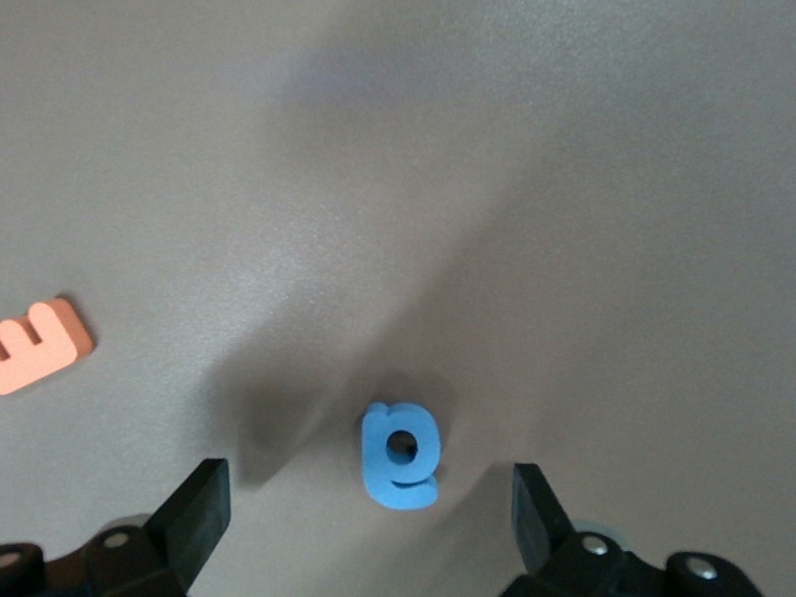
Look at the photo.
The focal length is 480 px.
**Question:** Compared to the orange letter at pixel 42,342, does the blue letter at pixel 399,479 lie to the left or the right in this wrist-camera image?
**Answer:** right

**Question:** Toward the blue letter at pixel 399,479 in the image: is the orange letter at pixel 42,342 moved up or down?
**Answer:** down

